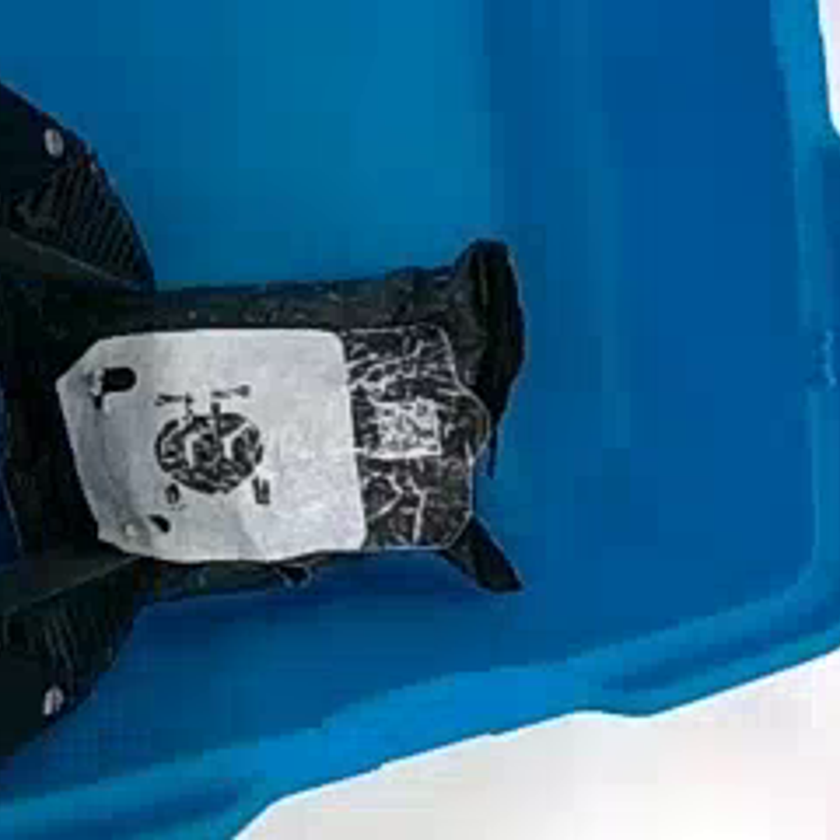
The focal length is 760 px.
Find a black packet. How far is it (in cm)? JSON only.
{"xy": [425, 323], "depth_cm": 18.2}
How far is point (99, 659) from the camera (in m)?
0.150
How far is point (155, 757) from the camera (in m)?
0.133
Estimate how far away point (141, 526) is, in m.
0.169
